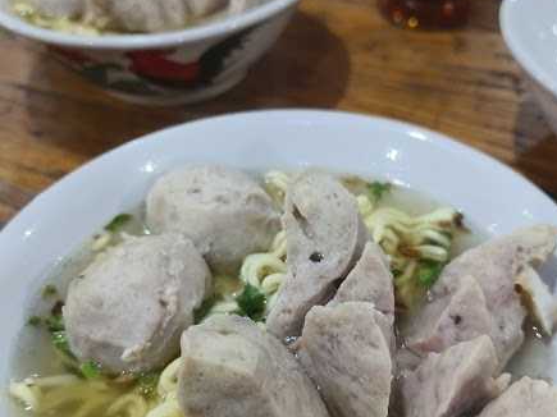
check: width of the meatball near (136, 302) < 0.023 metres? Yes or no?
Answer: no
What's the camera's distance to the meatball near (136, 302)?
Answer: Depth: 0.340 metres.
